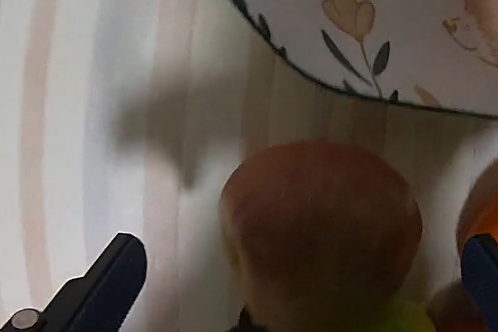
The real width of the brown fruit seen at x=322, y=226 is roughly 0.058 m.
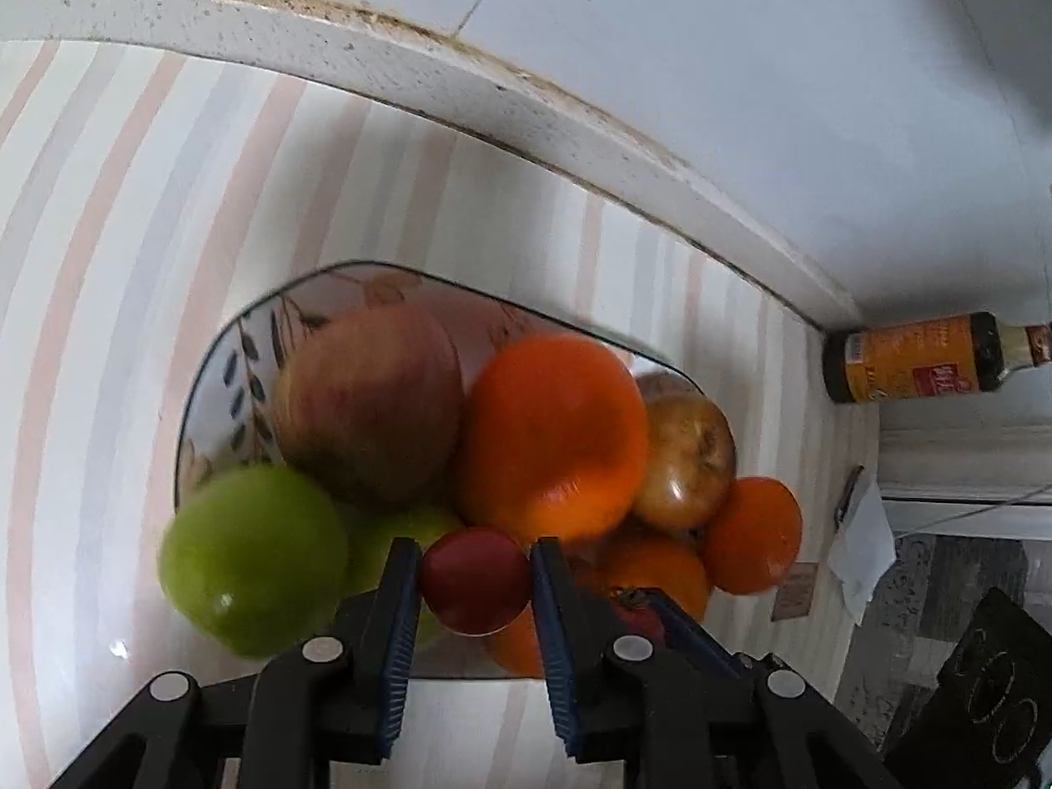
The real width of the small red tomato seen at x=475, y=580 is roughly 0.025 m.
